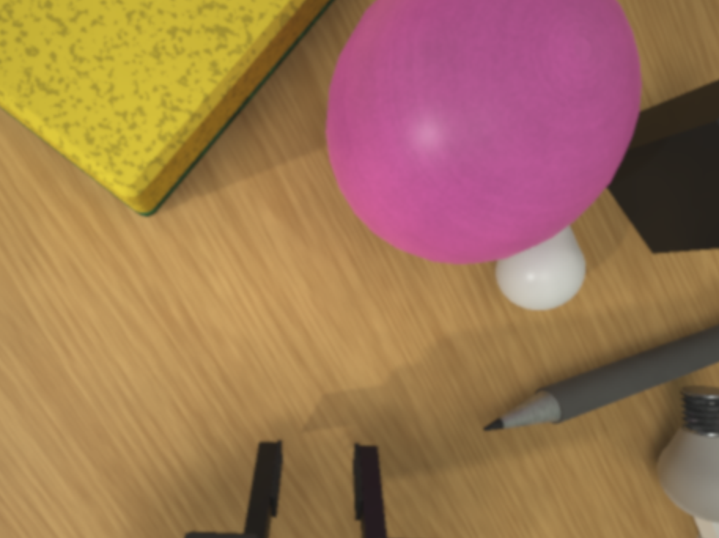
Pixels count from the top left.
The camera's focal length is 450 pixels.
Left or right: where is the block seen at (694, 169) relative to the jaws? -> right
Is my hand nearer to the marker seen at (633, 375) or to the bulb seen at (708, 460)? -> the marker
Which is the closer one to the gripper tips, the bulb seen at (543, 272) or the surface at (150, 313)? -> the surface at (150, 313)
